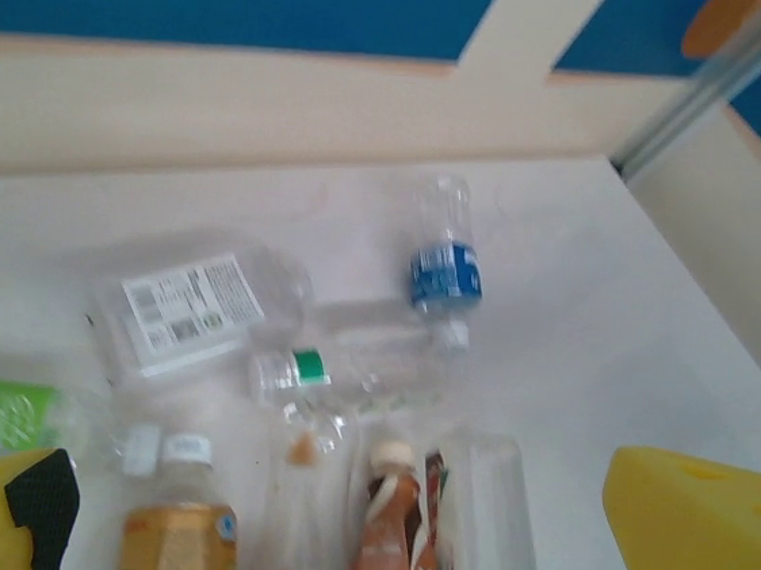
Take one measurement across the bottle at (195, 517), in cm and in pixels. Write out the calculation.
Actual size: about 5.9 cm
Edge pixels: (127, 517), (234, 517)
Apparent size = 234 - 127 = 107 px
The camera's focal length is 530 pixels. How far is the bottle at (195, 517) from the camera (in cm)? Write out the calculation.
Distance from the camera = focal length * actual size / apparent size = 530 * 5.9 / 107 = 29.2 cm
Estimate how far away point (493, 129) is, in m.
0.620
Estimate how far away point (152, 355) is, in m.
0.343
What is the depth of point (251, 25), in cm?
40.5
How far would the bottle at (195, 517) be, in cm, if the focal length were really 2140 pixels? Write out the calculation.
Distance from the camera = focal length * actual size / apparent size = 2140 * 5.9 / 107 = 118.0 cm
